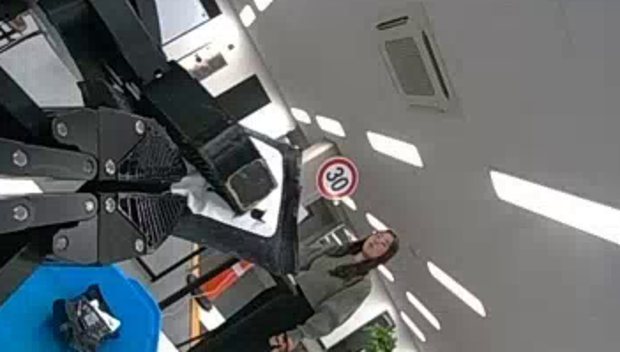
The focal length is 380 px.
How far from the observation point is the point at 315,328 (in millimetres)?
2186

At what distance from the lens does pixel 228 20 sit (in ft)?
23.270

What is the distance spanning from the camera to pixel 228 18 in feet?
23.278

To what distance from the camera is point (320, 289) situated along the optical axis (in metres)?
2.371

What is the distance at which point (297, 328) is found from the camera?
2159mm
